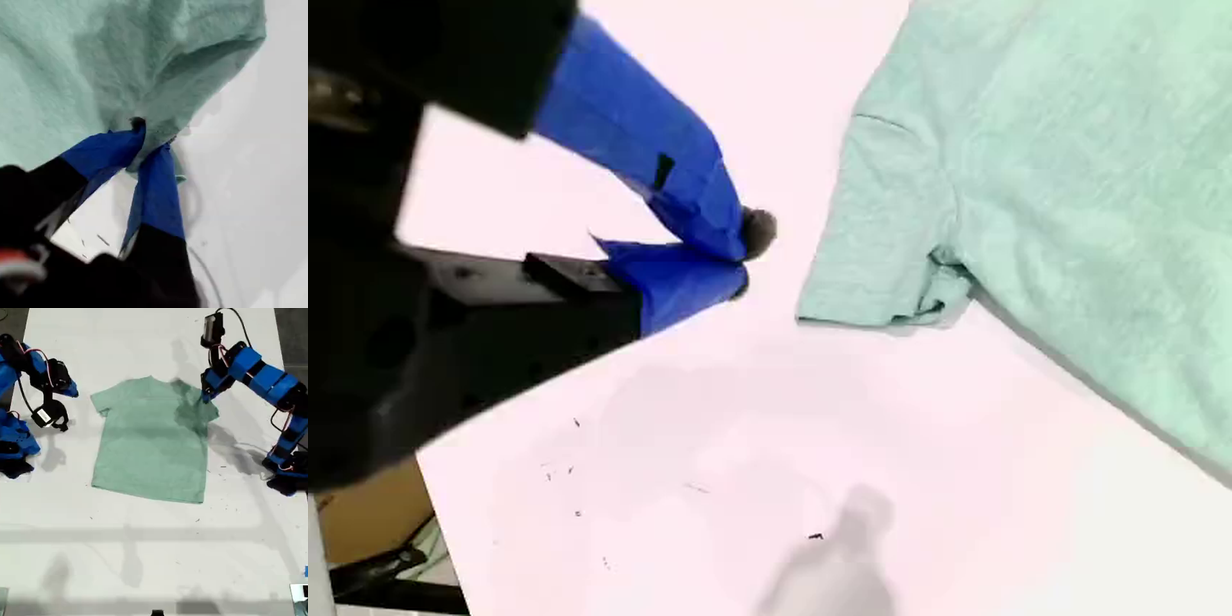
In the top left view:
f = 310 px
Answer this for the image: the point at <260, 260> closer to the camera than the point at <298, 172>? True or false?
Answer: False.
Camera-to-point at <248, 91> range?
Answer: Approximately 8.7 inches.
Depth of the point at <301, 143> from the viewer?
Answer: 9.1 inches or so.
